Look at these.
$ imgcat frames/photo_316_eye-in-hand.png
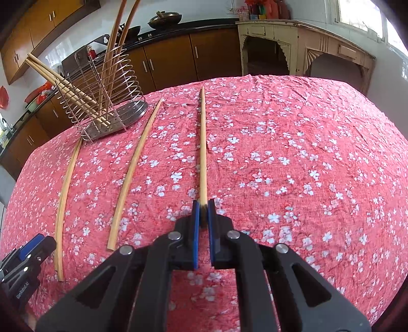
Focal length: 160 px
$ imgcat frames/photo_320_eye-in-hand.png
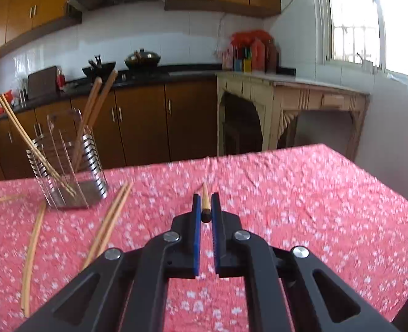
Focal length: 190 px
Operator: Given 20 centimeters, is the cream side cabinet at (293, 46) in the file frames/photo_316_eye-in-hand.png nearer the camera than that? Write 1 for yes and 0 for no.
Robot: 0
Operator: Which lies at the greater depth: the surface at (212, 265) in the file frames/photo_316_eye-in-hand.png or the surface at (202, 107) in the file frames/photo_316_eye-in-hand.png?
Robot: The surface at (202, 107) in the file frames/photo_316_eye-in-hand.png.
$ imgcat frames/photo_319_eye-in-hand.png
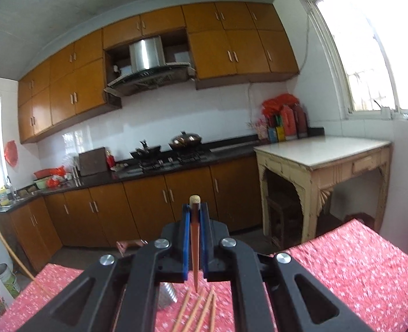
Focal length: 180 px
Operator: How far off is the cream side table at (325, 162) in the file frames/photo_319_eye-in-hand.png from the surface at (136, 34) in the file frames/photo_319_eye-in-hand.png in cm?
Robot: About 187.1 centimeters.
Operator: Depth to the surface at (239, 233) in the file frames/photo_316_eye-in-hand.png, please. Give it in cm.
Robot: About 7.9 centimeters.
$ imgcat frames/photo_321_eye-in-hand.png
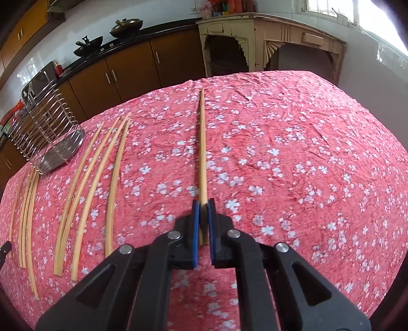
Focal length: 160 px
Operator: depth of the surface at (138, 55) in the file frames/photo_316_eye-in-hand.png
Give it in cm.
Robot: About 92.0 centimeters.
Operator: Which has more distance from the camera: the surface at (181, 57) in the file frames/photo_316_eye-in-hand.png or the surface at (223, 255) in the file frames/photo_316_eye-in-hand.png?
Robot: The surface at (181, 57) in the file frames/photo_316_eye-in-hand.png.
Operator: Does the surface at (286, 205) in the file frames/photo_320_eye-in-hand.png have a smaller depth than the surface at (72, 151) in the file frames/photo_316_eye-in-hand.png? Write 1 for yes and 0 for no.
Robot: 0
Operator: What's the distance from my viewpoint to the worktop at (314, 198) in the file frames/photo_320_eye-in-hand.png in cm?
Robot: About 31.8 centimeters.
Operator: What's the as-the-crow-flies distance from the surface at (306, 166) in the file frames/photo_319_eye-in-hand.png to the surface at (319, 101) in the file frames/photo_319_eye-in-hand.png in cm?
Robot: About 114.9 centimeters.
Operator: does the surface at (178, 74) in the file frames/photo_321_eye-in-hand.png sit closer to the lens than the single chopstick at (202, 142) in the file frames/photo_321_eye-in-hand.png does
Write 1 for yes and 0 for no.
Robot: 0
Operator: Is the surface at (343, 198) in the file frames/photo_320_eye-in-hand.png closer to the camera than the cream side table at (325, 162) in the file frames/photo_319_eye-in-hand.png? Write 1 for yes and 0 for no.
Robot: 1
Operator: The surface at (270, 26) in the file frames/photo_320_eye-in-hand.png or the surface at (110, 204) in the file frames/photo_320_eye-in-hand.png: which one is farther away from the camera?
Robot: The surface at (270, 26) in the file frames/photo_320_eye-in-hand.png.
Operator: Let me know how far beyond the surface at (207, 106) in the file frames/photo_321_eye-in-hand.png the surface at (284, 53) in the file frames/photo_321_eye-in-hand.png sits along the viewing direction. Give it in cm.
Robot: About 80.9 centimeters.
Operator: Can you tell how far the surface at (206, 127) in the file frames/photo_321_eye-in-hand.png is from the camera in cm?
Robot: About 19.4 centimeters.
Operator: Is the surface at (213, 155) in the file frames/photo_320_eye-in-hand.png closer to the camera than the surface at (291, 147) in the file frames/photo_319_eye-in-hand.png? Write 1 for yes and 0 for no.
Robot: 0
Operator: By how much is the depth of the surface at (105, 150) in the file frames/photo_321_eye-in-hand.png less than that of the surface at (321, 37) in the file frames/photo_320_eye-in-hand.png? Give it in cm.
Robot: 83.9 centimeters.
